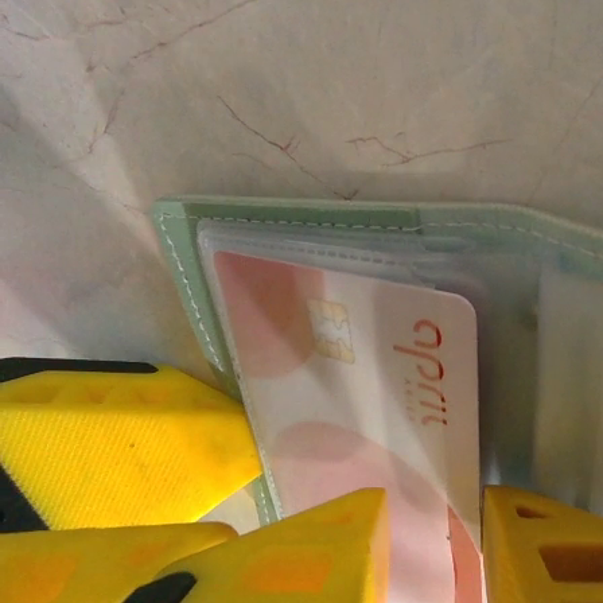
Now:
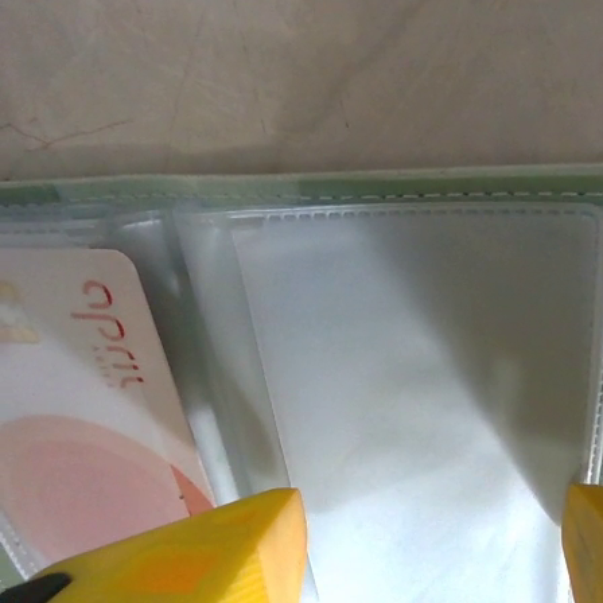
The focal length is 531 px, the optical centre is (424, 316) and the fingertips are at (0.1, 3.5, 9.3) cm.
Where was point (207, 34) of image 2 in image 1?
out of view
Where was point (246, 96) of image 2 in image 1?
out of view
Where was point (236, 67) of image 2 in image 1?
out of view
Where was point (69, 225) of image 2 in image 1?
[420, 258]
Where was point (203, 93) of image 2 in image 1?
out of view
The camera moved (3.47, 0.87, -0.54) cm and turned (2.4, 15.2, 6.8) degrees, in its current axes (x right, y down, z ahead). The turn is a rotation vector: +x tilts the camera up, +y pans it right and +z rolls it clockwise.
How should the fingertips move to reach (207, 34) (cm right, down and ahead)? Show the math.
Same point in image 1: out of view, so can't triangulate
Estimated depth ≈ 7.4 cm
Right of the camera = (x - centre x) * depth / focal length = (207 - 424) * 7.4 / 531 = -3.0 cm
Down from the camera = (y - centre y) * depth / focal length = (34 - 316) * 7.4 / 531 = -3.9 cm
Offset = (right, down, depth) - fingertips = (-3.0, -3.9, 7.4) - (0.1, 3.5, 9.3) = (-3.1, -7.4, -1.9) cm
Would the fingertips close on that exact spot? no
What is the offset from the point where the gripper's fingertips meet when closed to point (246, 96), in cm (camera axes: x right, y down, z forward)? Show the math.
Same point in image 1: out of view, so can't triangulate
Estimated depth ≈ 7.7 cm
Right of the camera = (x - centre x) * depth / focal length = (246 - 424) * 7.7 / 531 = -2.6 cm
Down from the camera = (y - centre y) * depth / focal length = (96 - 316) * 7.7 / 531 = -3.2 cm
Offset = (right, down, depth) - fingertips = (-2.6, -3.2, 7.7) - (0.1, 3.5, 9.3) = (-2.7, -6.7, -1.6) cm
Would the fingertips close on that exact spot? no
